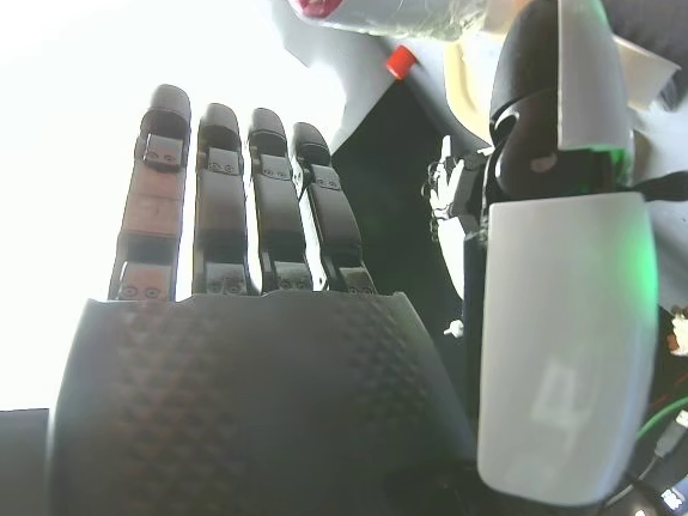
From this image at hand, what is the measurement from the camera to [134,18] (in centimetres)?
44.1

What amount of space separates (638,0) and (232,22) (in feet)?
1.48

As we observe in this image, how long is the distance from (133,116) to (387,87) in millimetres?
395

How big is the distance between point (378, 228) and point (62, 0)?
593mm

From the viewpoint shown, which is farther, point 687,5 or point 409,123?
point 409,123

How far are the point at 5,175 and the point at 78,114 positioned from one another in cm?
11.7

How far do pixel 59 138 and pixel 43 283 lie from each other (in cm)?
21.6

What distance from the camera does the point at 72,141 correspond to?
48.2 centimetres

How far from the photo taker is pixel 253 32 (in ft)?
1.62

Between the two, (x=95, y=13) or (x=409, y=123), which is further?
(x=409, y=123)

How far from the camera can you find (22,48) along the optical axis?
0.41 metres

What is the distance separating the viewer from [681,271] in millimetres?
392

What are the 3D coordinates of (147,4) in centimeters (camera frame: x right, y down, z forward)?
(-22.8, -29.5, 43.9)

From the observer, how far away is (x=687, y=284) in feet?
1.34

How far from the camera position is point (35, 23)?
407mm

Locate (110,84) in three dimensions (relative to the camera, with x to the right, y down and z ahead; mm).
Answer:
(-289, -215, 469)

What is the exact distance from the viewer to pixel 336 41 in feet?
1.77

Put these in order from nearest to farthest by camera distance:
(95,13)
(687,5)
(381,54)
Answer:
(687,5) → (95,13) → (381,54)

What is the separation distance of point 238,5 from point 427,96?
0.32 metres

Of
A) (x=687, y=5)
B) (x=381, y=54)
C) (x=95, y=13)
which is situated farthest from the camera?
(x=381, y=54)

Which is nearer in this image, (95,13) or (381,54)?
(95,13)

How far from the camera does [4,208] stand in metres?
0.47

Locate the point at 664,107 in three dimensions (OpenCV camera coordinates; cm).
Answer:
(19.0, -9.0, 21.5)
